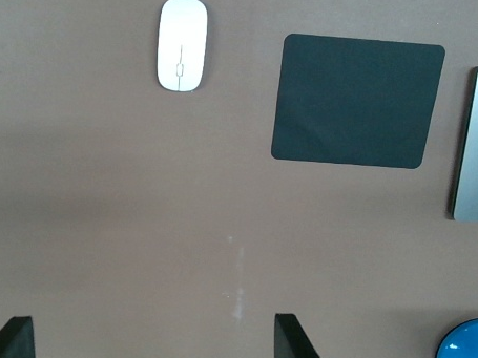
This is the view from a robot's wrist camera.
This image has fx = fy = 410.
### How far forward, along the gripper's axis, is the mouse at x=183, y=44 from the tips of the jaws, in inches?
Around 14.2 inches

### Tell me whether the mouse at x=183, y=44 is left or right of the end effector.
Right

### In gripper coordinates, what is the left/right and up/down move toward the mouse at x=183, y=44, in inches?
0.5 inches right, 7.3 inches up

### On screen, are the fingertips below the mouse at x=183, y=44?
Yes

